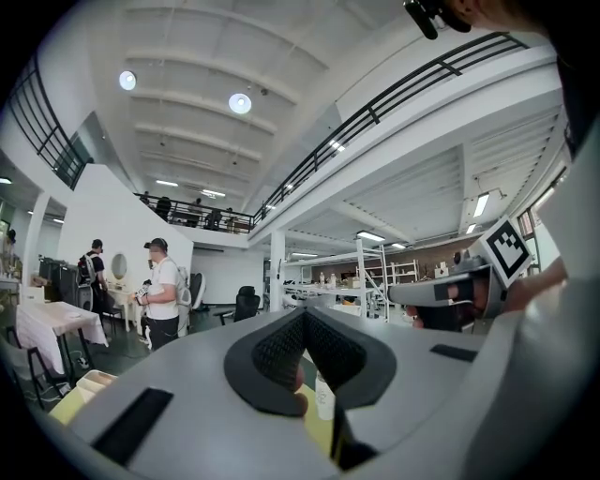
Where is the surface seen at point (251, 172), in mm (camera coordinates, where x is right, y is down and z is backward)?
(-2446, -3114, -6317)

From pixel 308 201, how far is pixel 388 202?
1539 millimetres

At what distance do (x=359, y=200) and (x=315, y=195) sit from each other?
884mm

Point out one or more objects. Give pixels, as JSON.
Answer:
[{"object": "white cup", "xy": [325, 398]}]

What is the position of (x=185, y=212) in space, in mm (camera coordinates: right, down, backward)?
(-4313, -911, -4315)

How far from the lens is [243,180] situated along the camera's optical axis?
662.3 centimetres

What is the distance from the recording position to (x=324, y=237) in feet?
15.221

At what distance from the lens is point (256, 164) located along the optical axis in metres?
5.817

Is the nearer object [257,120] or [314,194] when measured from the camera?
[314,194]

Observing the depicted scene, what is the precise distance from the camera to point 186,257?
103.63 inches

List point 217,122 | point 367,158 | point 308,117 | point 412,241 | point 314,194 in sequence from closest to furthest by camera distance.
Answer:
1. point 367,158
2. point 314,194
3. point 308,117
4. point 217,122
5. point 412,241

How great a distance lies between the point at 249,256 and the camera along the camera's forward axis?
5.891m

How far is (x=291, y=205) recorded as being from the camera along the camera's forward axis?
2.638 meters

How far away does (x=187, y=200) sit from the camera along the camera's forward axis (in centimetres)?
644.9

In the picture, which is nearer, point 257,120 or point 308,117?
point 308,117

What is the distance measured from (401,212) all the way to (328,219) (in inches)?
66.34

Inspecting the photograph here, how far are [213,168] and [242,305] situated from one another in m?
6.161

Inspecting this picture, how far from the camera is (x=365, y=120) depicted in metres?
1.647
